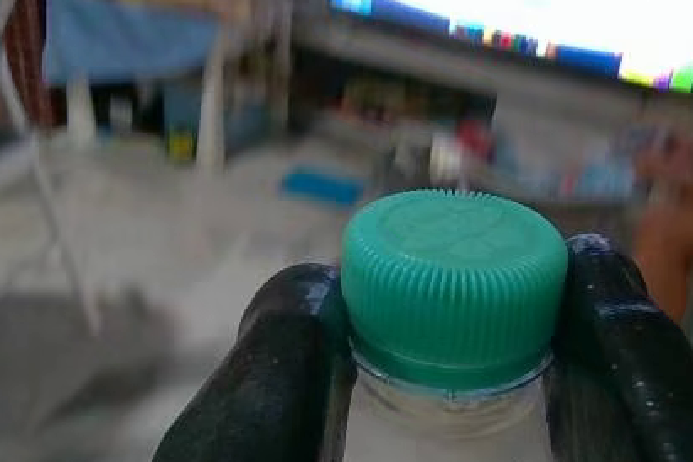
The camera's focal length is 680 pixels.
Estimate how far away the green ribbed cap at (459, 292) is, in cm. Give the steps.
Actual size ≈ 2.7 cm
Endpoints: (341, 284), (560, 299)
Apparent size = √((560 − 341)² + (299 − 284)²) = 220 px
Depth = focal length × actual size ÷ apparent size = 680 × 2.7 ÷ 220 = 8.3 cm
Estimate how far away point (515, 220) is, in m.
0.09
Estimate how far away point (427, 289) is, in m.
0.08
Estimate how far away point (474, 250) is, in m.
0.08
